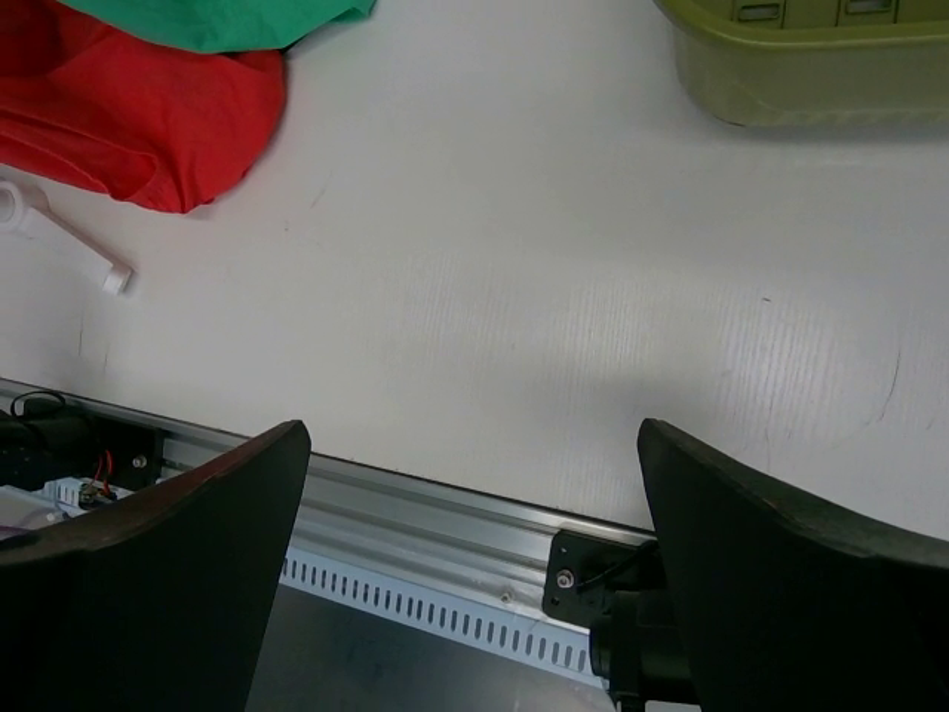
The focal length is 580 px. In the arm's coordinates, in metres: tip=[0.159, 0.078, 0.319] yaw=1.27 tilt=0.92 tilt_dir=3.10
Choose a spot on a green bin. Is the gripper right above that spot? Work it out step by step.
Green bin: at (779, 63)
Where the gripper would land: (604, 383)
Error right in the picture: about 0.102 m
Error up in the picture: about 0.168 m
Picture right, in the arm's axes = (cos(yaw), sin(yaw)) = (cos(1.27), sin(1.27)) = (0.296, 0.955)
Picture up, in the arm's axes = (-sin(yaw), cos(yaw)) = (-0.955, 0.296)
Move = error right * picture right + error up * picture up = 0.102 * (0.296, 0.955) + 0.168 * (-0.955, 0.296) = (-0.130, 0.147) m
Goal = tip + move = (0.159, 0.078) + (-0.130, 0.147) = (0.029, 0.225) m
Distance to move = sqrt((-0.130)^2 + 0.147^2) = 0.196 m
Lined up (within 0.02 m)? 0.196 >= 0.02, so no
